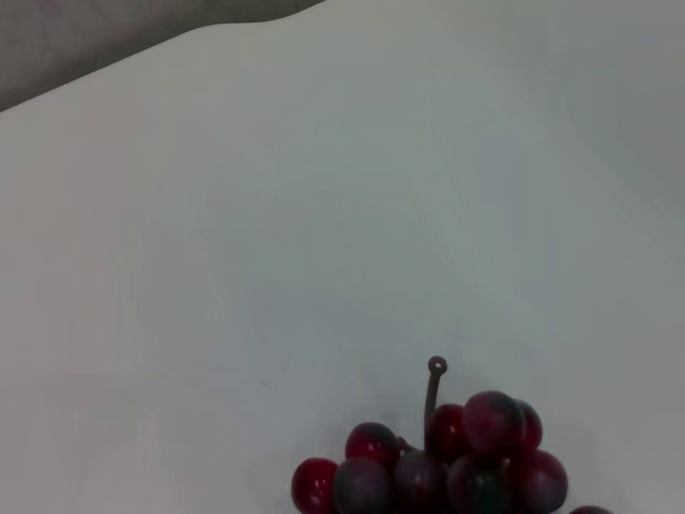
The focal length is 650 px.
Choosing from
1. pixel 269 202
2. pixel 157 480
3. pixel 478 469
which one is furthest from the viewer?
pixel 269 202

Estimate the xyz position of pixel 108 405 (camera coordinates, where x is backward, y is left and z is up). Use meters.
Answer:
(-0.262, 0.090, -0.058)

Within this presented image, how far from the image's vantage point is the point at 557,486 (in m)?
0.179

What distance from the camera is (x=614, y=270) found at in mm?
274

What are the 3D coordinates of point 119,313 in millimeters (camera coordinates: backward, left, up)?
(-281, 93, -23)

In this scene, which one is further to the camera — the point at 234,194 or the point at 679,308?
the point at 234,194

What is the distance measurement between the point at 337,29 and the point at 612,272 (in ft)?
0.610

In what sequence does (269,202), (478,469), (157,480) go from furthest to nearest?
1. (269,202)
2. (157,480)
3. (478,469)

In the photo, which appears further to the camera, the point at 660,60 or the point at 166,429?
the point at 660,60

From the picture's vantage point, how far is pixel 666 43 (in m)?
0.328

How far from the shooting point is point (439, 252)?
28.4cm

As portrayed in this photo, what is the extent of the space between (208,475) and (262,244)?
0.328ft

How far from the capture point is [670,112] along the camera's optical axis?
0.308 m

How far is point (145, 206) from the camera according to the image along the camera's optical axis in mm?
306

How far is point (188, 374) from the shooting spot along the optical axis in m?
0.266

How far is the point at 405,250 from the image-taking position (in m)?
0.285

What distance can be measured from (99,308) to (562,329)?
0.194 m

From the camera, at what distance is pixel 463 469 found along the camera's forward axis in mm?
176

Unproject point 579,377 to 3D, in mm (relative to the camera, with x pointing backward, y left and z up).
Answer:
(-253, -94, -45)

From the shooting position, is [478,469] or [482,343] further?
[482,343]

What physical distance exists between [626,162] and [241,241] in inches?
6.99

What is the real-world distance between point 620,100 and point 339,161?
0.449 ft

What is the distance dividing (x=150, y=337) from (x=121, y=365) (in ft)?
0.052
